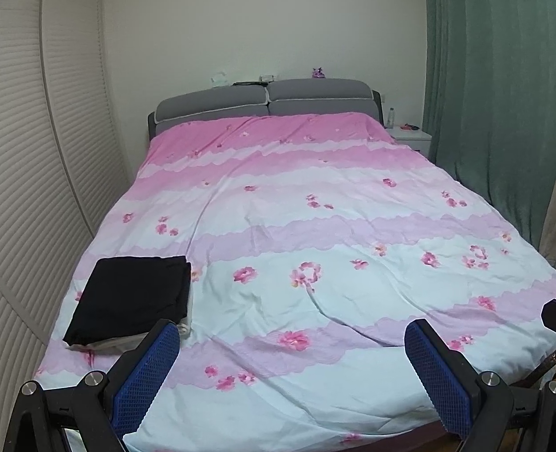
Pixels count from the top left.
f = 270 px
**Question:** What is the distance between the camera and the spot at pixel (267, 161)? Answer in centimeters. Just the number.
**Answer:** 128

**Question:** What's the distance from my viewpoint to the spot at pixel (258, 148)? Answer in centimeters. Just the number.
**Answer:** 143

**Question:** Of the spot at pixel (518, 258) and the spot at pixel (158, 63), which lies nearer to the camera?
**Answer:** spot at pixel (518, 258)

**Question:** Which is farther out, the spot at pixel (370, 134) or the spot at pixel (347, 195)?
**Answer:** spot at pixel (370, 134)

**Question:** Can you measure the spot at pixel (158, 63) to the spot at pixel (258, 148)? Answer in centimeters. Just the number.
**Answer:** 137

**Question:** distance from camera to the spot at pixel (344, 298)? Answer in centimeters. Just the number.
**Answer:** 64

**Question:** How far are the spot at pixel (518, 258) and the spot at pixel (344, 298) from each other? Answer in centimeters. Just the number.
**Answer:** 67

